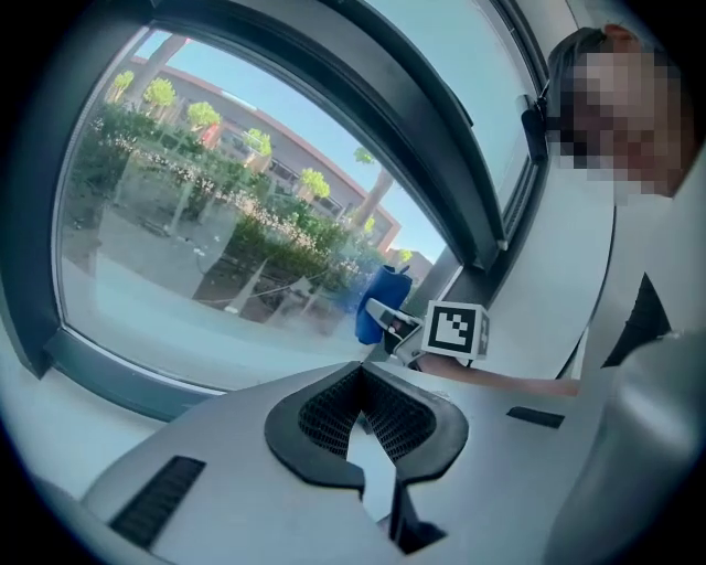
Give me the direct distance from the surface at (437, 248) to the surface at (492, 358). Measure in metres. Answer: Estimated: 0.322 m.
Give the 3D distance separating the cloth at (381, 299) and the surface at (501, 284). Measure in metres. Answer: It comes to 0.359 m.
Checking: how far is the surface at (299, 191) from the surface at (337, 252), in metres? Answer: Looks like 0.132 m.
